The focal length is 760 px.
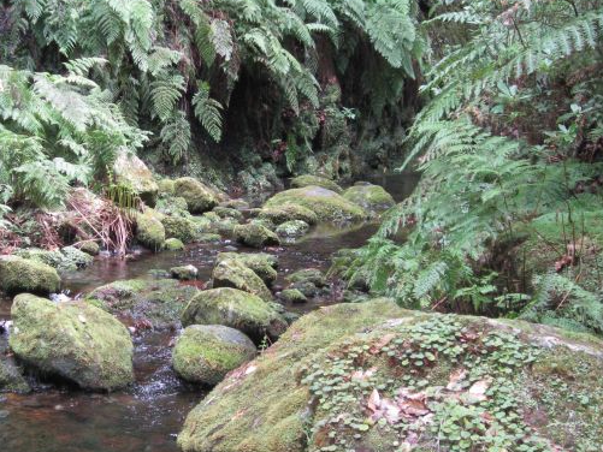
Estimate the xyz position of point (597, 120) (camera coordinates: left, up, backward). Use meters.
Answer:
(-1.45, 0.52, -3.96)

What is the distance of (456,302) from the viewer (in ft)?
13.5

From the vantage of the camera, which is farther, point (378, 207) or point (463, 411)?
point (378, 207)

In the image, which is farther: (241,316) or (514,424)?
(241,316)

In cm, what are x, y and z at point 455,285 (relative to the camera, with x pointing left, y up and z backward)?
(-80, -31, -409)

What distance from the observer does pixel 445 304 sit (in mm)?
4153

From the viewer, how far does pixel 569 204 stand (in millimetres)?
3822

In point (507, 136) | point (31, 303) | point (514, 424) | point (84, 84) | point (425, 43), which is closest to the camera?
point (514, 424)

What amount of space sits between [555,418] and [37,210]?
6853 millimetres

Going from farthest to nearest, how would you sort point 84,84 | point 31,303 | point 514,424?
1. point 84,84
2. point 31,303
3. point 514,424

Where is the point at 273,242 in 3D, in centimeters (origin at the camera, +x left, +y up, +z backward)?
(35, -20, -936)

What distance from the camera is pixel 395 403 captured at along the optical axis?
2.77 m

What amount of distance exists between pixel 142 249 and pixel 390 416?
21.0 feet

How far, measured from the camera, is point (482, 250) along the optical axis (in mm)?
3960

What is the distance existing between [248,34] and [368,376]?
364 inches

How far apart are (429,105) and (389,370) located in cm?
188

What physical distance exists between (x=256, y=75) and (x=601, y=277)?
9.50 metres

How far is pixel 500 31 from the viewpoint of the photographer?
12.0 feet

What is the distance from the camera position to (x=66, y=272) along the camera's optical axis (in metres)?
7.60

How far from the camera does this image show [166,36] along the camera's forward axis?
1140 centimetres

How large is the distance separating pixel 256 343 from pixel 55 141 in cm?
449

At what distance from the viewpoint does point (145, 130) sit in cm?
1105

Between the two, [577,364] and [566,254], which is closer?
[577,364]
